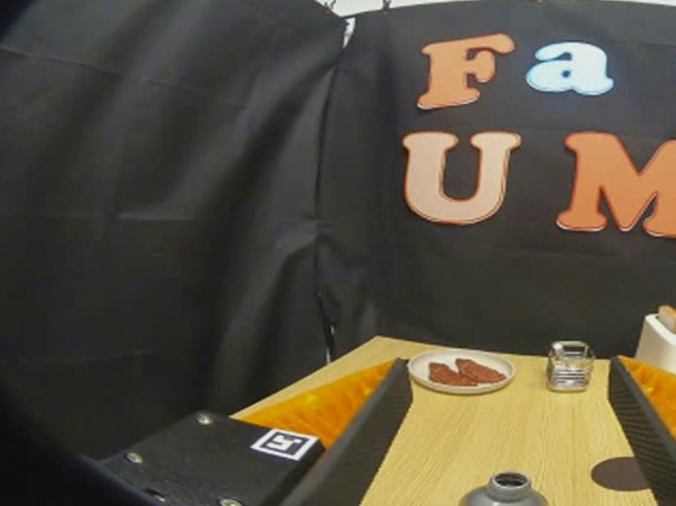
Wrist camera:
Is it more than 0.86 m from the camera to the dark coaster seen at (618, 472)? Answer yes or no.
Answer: No
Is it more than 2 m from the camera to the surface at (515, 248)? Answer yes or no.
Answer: No
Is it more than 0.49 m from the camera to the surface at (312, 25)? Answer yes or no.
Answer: Yes
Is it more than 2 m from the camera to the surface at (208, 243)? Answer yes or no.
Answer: No
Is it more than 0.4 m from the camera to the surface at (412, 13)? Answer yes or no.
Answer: Yes
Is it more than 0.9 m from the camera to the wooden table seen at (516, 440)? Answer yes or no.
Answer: No
